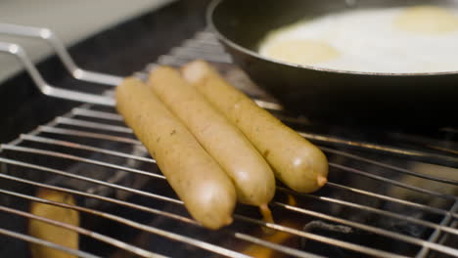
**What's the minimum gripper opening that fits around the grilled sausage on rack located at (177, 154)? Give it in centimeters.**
around 2.7 centimeters

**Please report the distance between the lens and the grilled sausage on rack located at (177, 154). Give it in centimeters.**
around 41.3 centimeters

